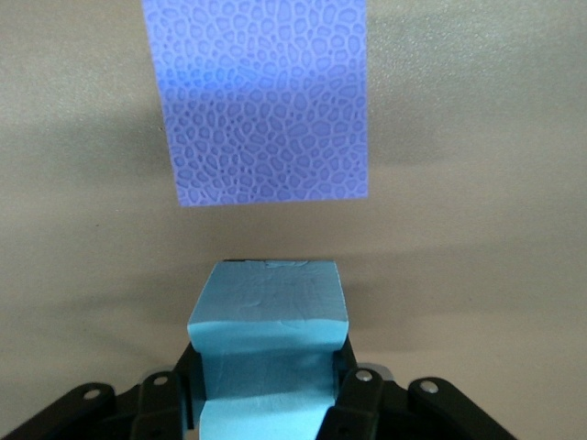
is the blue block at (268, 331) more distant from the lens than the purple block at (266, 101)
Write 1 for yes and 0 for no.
1
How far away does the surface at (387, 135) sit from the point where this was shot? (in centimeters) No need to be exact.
15 cm.
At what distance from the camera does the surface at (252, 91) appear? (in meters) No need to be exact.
0.10 m.
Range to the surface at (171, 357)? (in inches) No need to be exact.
8 in.
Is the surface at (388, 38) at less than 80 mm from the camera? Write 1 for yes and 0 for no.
0
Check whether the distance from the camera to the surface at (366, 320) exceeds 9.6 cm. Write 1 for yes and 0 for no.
1
